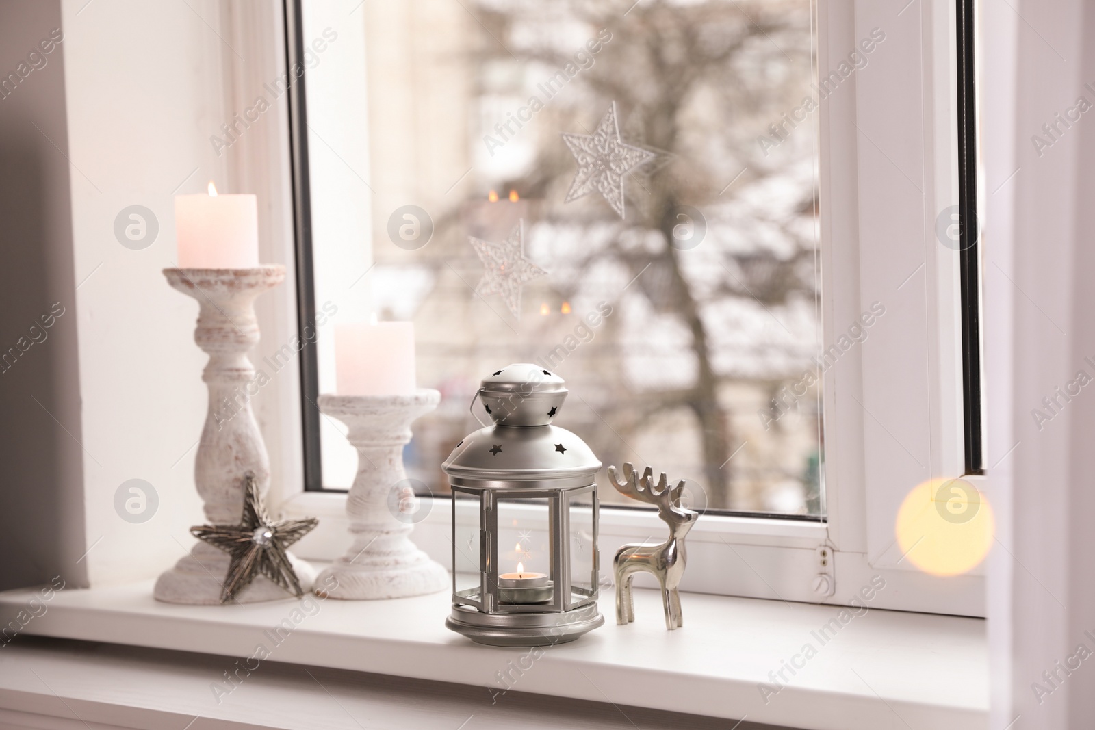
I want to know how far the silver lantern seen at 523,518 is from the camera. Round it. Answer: About 47 inches
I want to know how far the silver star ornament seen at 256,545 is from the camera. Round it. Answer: About 50 inches
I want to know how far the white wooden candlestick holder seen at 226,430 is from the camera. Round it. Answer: About 51 inches
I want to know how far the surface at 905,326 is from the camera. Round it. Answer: About 46 inches
